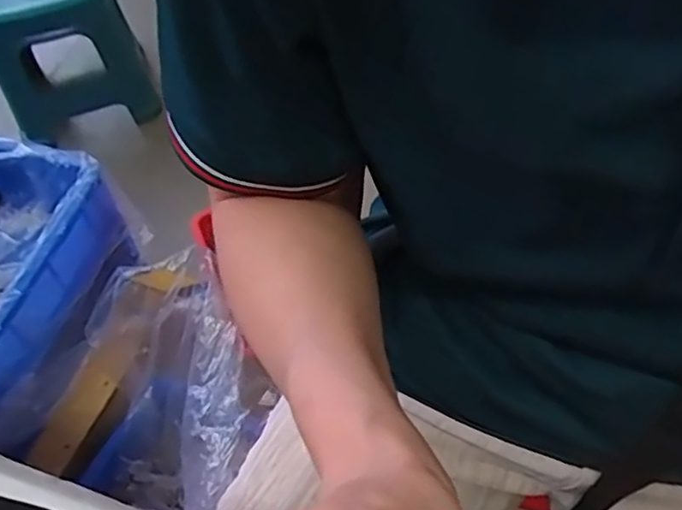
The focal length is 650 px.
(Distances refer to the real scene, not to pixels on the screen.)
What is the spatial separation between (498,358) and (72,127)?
1.236 meters

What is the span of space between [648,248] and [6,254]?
951mm

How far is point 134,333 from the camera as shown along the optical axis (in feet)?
3.130

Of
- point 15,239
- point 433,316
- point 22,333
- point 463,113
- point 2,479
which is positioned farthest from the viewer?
point 15,239

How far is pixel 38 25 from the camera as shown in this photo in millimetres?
1267

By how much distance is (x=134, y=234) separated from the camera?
1037mm

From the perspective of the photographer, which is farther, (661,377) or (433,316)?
(433,316)

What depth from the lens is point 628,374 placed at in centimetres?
31.1

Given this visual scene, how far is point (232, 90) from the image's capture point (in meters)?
0.267

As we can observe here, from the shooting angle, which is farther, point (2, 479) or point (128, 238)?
point (128, 238)

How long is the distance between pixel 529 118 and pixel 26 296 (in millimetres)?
785

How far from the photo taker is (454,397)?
36.5cm

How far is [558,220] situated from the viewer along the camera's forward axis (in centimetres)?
23.0

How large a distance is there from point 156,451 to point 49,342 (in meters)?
0.208

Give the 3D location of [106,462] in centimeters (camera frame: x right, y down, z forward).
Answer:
(-31.1, 27.7, 86.4)

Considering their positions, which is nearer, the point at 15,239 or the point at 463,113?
the point at 463,113

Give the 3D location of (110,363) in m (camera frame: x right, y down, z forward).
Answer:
(-0.336, 0.159, 0.957)

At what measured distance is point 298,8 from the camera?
216mm

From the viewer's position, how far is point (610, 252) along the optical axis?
0.229 m

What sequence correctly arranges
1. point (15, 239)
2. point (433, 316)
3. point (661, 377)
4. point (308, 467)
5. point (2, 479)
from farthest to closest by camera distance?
point (15, 239) > point (308, 467) > point (433, 316) > point (661, 377) > point (2, 479)

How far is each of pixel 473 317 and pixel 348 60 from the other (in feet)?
0.529

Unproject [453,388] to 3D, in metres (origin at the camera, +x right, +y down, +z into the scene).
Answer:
(0.064, 0.076, 0.364)

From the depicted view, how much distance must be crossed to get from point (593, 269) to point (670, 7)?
10.9 centimetres
